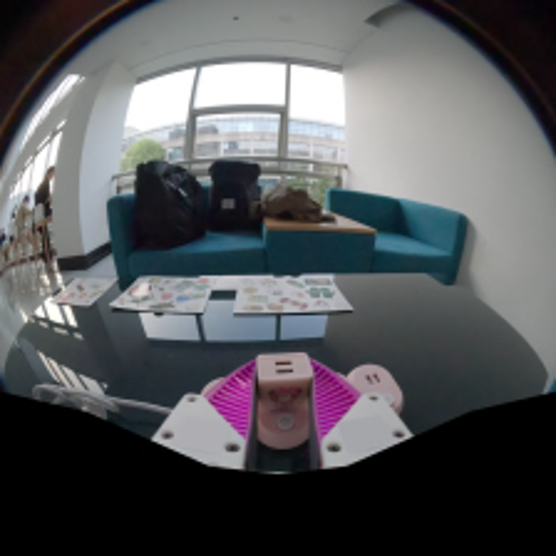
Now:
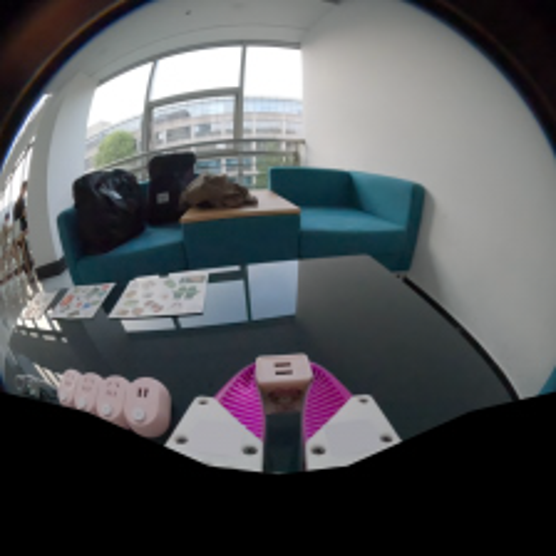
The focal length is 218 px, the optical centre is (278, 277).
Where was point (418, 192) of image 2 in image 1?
[463, 222]
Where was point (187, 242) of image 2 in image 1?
[268, 248]
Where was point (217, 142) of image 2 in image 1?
[262, 159]
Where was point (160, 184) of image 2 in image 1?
[224, 190]
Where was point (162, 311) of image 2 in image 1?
[307, 308]
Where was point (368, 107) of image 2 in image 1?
[415, 138]
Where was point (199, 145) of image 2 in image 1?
[244, 159]
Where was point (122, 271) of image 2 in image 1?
[190, 271]
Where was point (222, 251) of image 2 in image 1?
[303, 263]
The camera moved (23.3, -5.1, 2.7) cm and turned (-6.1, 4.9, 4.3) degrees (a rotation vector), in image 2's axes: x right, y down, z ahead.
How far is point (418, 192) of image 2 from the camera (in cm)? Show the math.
In image 1: (463, 222)
Lens distortion: too large to triangulate
Depth by eye ~ 87.9 cm
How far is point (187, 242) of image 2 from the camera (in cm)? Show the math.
In image 1: (268, 248)
Lens distortion: too large to triangulate
Depth by eye ~ 75.6 cm
